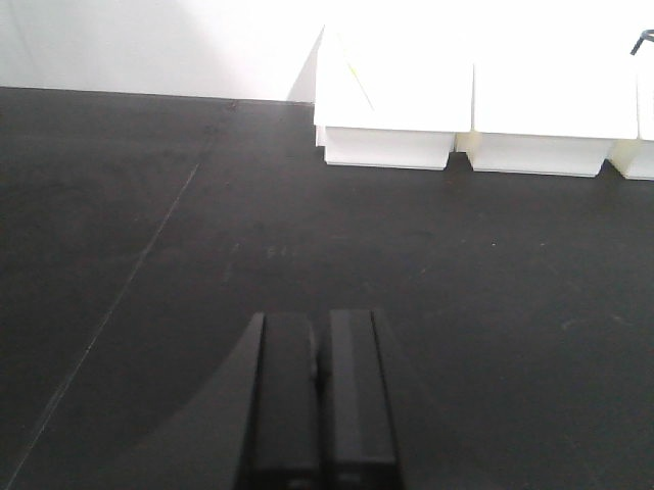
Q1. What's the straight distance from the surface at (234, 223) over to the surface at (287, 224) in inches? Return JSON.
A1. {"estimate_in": 1.8}

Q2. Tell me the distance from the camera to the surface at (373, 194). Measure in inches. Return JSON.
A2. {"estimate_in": 19.1}

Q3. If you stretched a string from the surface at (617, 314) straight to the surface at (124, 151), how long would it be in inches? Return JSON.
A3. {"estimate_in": 19.1}

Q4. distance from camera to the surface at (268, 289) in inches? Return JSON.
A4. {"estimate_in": 14.3}

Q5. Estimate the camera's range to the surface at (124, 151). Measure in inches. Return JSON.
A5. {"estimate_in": 21.9}

